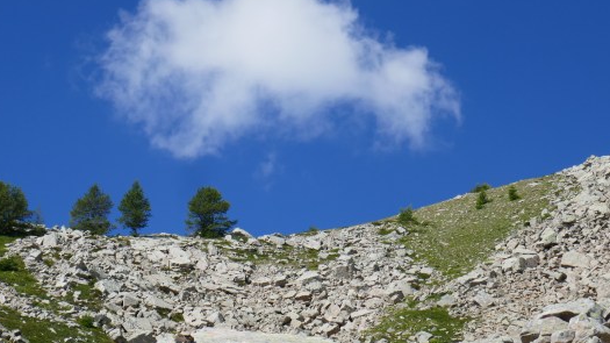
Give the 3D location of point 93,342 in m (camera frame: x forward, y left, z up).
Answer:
(36.89, 10.74, -8.68)

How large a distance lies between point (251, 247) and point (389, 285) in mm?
17471

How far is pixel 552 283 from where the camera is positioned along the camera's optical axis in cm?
4339

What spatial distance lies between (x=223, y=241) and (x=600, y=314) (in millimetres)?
39596

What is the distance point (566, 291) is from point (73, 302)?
28.2 metres

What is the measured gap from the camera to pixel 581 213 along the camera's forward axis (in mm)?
52664

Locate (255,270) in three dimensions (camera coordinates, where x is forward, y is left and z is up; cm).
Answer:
(5808, 393, -775)

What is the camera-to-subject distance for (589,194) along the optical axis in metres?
57.2

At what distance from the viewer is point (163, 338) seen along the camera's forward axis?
88.0ft

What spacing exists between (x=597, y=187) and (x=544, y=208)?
423 centimetres

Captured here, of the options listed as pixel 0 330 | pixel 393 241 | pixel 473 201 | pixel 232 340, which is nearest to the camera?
pixel 232 340

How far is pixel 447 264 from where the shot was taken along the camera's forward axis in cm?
5344

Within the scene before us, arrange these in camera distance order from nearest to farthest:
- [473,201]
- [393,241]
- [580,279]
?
[580,279] → [393,241] → [473,201]

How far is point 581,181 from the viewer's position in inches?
2584

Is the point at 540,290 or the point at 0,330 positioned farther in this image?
the point at 540,290

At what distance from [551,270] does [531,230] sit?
10027 millimetres

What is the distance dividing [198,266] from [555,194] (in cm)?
3098

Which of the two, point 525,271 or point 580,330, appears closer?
point 580,330

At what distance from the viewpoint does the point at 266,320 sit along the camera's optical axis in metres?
46.3

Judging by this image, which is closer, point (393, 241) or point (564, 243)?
point (564, 243)

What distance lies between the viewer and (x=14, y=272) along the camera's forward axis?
1888 inches

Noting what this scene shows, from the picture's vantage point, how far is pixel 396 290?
1904 inches

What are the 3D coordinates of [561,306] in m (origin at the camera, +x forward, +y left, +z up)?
(34.03, -11.39, -6.02)
